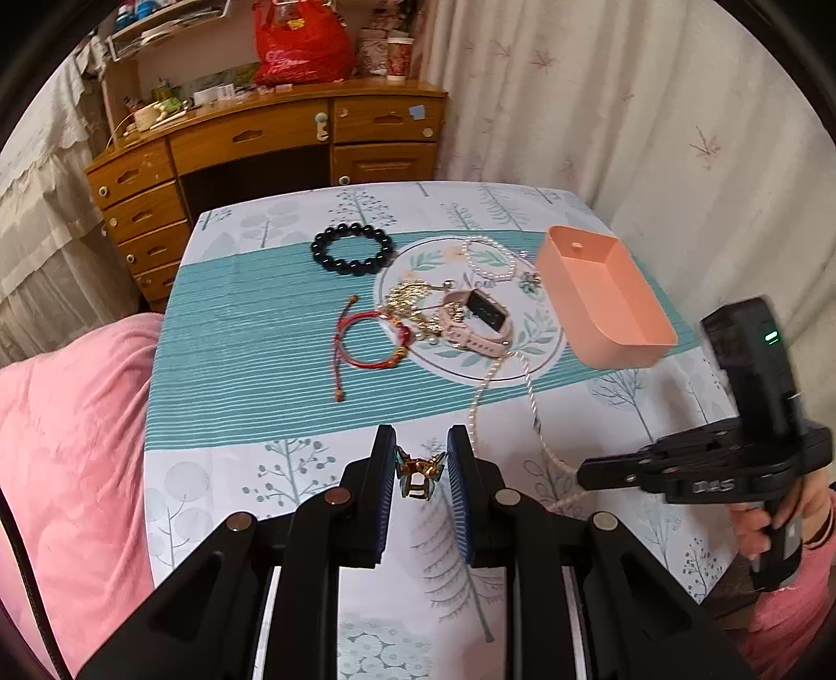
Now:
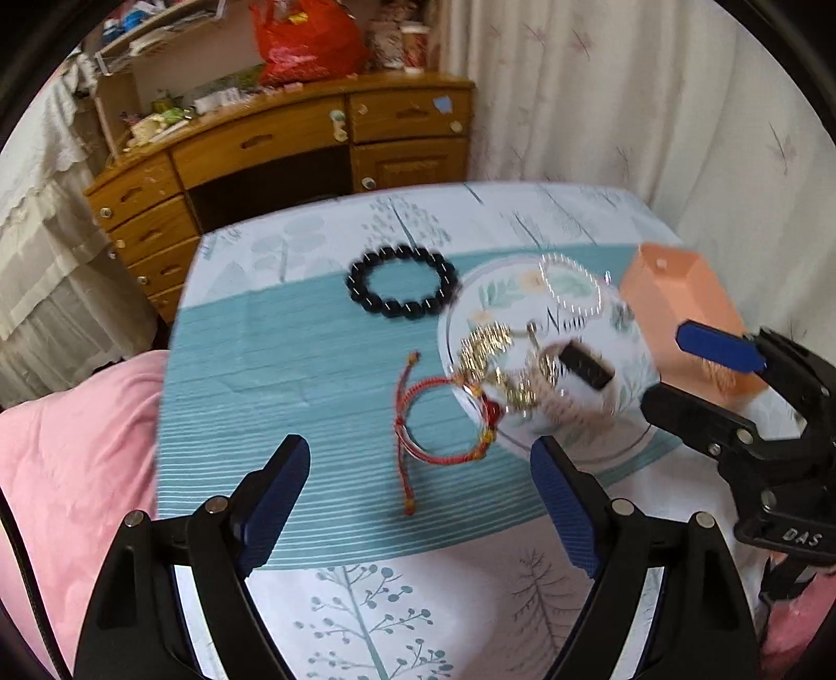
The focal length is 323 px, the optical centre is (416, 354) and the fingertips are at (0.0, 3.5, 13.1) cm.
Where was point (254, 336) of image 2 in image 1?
[238, 283]
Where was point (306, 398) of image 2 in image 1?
[273, 324]
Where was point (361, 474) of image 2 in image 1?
[306, 373]
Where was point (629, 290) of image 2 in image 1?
[541, 264]
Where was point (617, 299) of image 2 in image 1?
[530, 270]
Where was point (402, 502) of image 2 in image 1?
[334, 393]
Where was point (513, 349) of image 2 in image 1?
[430, 297]
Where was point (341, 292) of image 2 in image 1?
[307, 255]
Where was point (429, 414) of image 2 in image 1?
[360, 335]
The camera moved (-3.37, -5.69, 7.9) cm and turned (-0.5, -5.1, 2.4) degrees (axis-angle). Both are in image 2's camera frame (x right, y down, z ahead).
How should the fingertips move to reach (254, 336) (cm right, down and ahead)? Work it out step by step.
Same point in image 1: (238, 283)
Lens distortion: too large to triangulate
Depth by eye ~ 24.3 cm
Right of the camera ~ -13.4 cm
Down from the camera ~ -1.5 cm
Offset = (right, down, depth) - fingertips = (-13.4, -1.5, 24.3) - (0.0, 3.5, 13.1) = (-13.4, -5.0, 11.2) cm
Would closing now pinch that exact spot? no
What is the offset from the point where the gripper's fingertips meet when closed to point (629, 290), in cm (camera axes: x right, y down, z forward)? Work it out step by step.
Same point in image 1: (541, 264)
Lens distortion: too large to triangulate
Depth by eye ~ 26.2 cm
Right of the camera ~ 21.0 cm
Down from the camera ~ -6.3 cm
Offset = (right, down, depth) - fingertips = (21.0, -6.3, 26.2) - (0.0, 3.5, 13.1) = (21.0, -9.8, 13.1) cm
Would closing now pinch that exact spot? no
